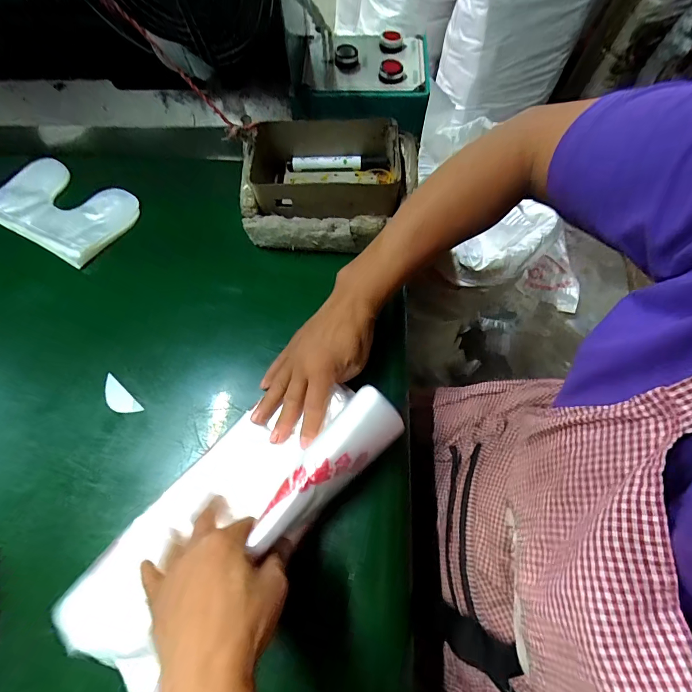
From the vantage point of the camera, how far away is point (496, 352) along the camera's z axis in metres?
1.11

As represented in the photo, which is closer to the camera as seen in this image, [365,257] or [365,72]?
[365,257]

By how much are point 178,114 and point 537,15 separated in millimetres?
1118

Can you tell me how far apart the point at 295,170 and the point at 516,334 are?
2.926 ft

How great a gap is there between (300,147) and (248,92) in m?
0.09

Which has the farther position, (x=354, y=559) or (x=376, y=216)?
(x=376, y=216)

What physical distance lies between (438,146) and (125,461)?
2.422 feet

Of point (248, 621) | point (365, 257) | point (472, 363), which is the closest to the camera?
point (248, 621)

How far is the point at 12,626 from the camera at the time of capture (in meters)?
0.33

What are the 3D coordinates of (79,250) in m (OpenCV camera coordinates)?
(-0.323, -0.116, 0.459)

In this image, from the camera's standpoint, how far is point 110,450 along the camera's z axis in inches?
14.98

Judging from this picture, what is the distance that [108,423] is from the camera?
39.1cm

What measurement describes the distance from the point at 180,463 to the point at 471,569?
0.29 m

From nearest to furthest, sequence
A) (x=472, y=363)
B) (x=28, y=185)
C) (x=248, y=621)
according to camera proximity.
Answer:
(x=248, y=621), (x=28, y=185), (x=472, y=363)

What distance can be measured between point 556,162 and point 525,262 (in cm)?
41.1

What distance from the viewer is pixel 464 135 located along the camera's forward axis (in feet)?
2.50

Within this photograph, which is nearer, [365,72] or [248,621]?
[248,621]

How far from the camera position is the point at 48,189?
0.51 metres

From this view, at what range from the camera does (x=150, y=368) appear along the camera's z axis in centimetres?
41.3

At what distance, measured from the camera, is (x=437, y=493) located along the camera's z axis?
1.588ft

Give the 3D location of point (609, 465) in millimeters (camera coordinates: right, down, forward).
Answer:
(150, 68, 216)

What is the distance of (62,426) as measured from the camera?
38.6cm

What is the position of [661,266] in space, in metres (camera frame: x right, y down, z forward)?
(0.194, -0.049, 0.233)
